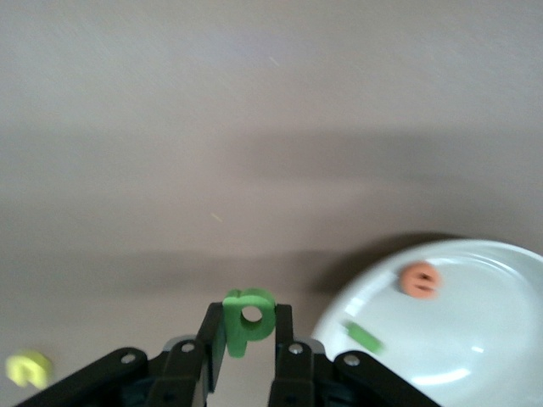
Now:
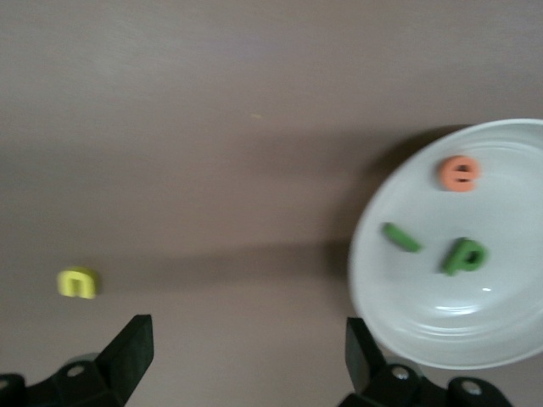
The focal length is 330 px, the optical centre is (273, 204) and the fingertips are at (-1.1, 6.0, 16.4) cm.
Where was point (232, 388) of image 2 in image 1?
out of view
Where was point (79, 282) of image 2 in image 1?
[31, 372]
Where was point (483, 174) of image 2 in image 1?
[445, 281]
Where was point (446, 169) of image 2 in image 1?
[409, 275]
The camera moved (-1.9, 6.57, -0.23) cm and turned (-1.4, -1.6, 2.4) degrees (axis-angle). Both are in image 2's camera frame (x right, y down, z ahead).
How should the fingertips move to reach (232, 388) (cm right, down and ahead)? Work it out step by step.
In image 1: out of view, so can't triangulate
Estimated depth ≈ 30.4 cm
Right of the camera ≈ -3.9 cm
Down from the camera ≈ 17.2 cm
Offset = (right, down, depth) - fingertips = (-3.9, 17.2, 30.4) - (-1.1, 6.0, 16.4) = (-2.8, 11.2, 14.0) cm
Would the fingertips close on that exact spot? no
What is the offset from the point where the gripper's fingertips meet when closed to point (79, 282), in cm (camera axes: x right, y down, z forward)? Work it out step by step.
In image 1: (31, 372)
Lens distortion: small
Without the rotation = (31, 372) rotated by (1.4, 1.6, -2.4) degrees = (54, 368)
Disparity in y = 368 - 282 = 86 px
Pixels from centre = 368 - 204 = 164 px
Depth = (focal length · move down - pixels from centre · move ahead) / disparity = (330 · 6.57 - 164 · (-0.23)) / 86 = (2168.1 - (-37.72)) / 86 = 2205.82 / 86 = 25.6 cm
Right of the camera ≈ -15.2 cm
Down from the camera ≈ 6.1 cm
Offset = (right, down, depth) - fingertips = (-15.2, 6.1, 25.6) - (-1.1, 6.0, 16.4) = (-14.1, 0.1, 9.2) cm
Would the fingertips close on that exact spot? no
